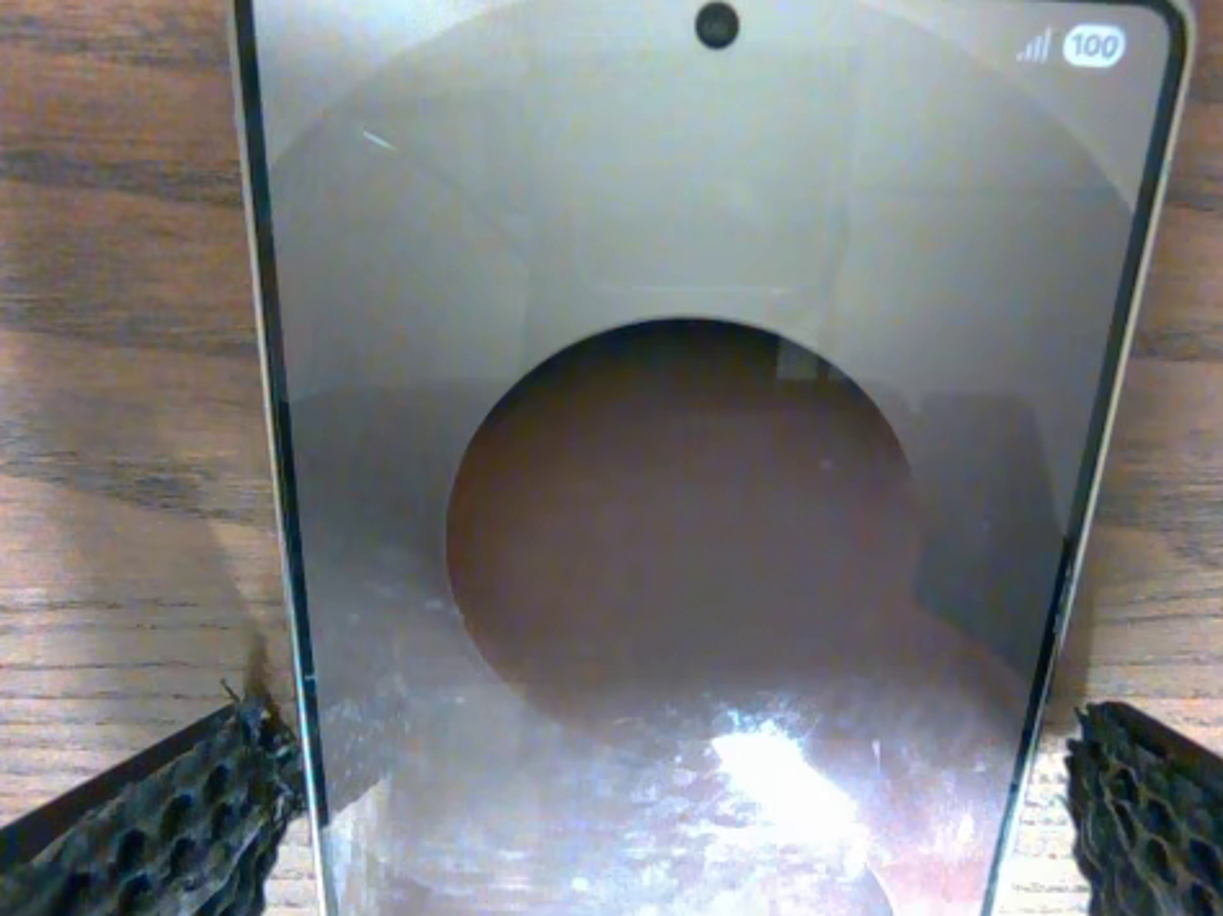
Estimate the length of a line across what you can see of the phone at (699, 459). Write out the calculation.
Actual span ≈ 8.2 cm
Endpoints: (274, 459), (1100, 459)
Apparent span = 1100 - 274 = 826 px
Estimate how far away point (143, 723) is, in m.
0.095
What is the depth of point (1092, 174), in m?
0.075
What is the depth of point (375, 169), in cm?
7.2
